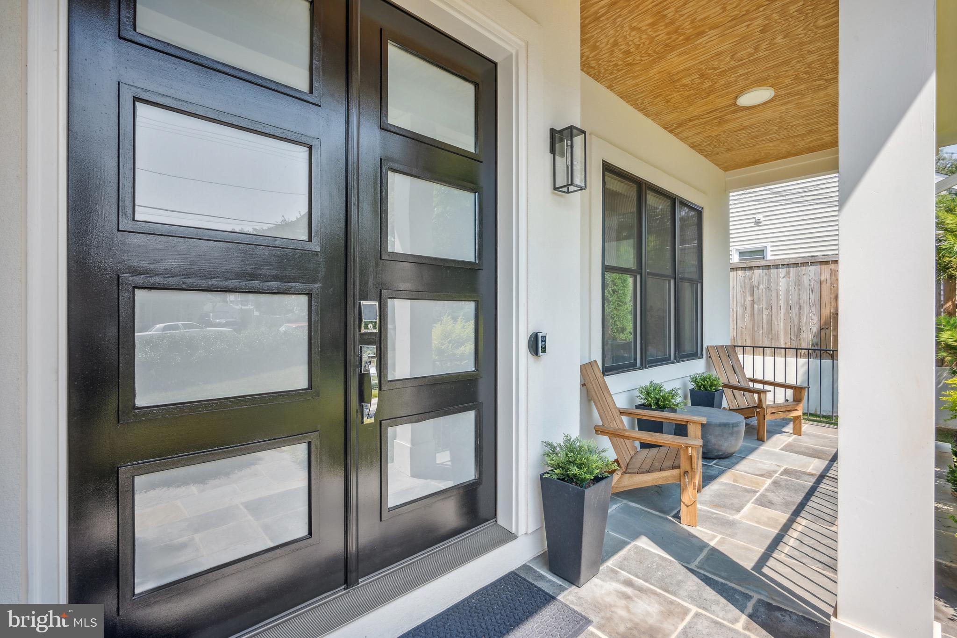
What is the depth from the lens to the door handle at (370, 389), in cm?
162.9
